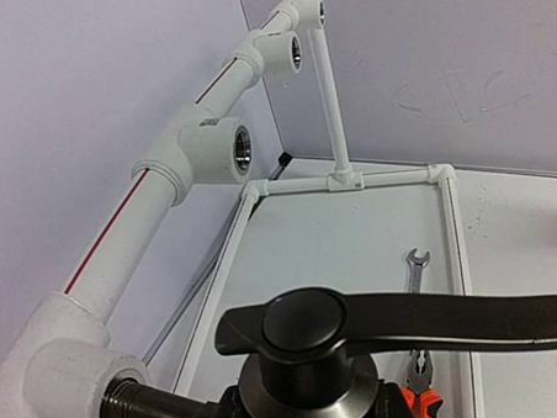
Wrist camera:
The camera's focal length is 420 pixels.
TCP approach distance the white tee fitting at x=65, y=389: 0.007 metres.
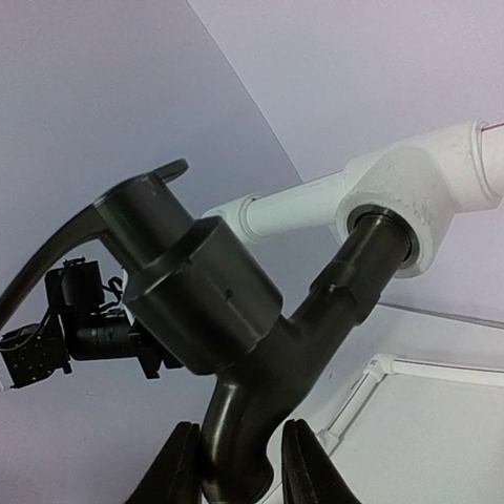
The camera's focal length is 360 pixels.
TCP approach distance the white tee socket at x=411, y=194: 0.040 metres.
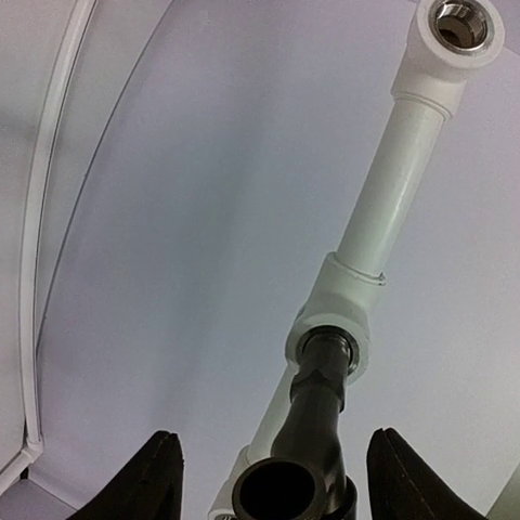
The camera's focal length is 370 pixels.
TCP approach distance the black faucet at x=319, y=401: 0.020 metres.
